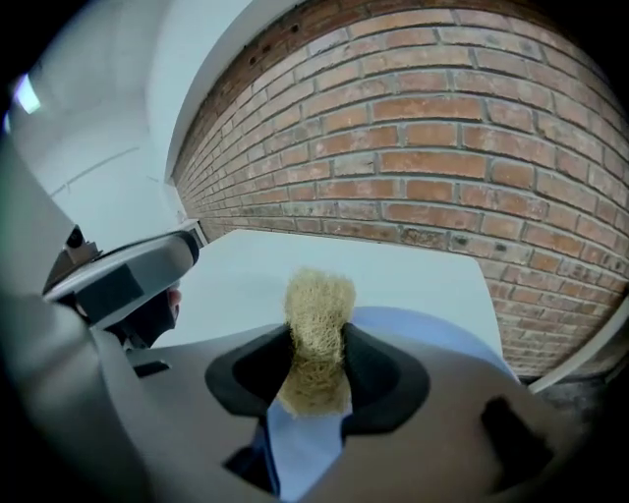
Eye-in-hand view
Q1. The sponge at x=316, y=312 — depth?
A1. I'd estimate 9.4 centimetres.

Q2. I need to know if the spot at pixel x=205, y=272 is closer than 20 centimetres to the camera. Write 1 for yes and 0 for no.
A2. 0

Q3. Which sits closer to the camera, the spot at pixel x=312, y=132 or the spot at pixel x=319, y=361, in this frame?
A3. The spot at pixel x=319, y=361 is nearer the lens.

